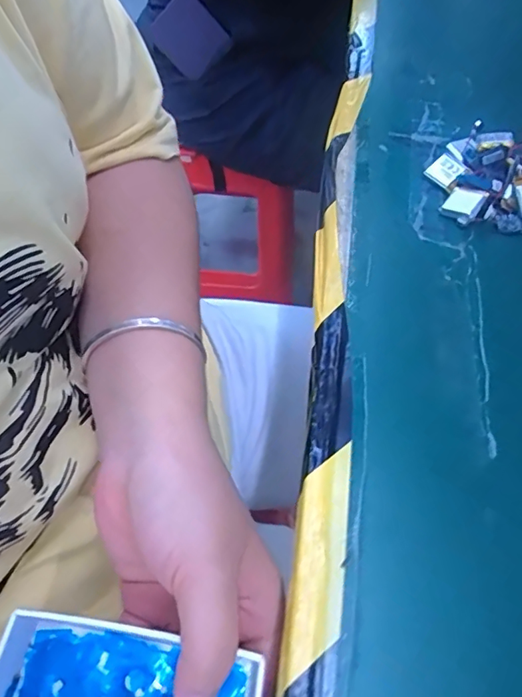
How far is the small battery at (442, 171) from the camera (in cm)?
31.7
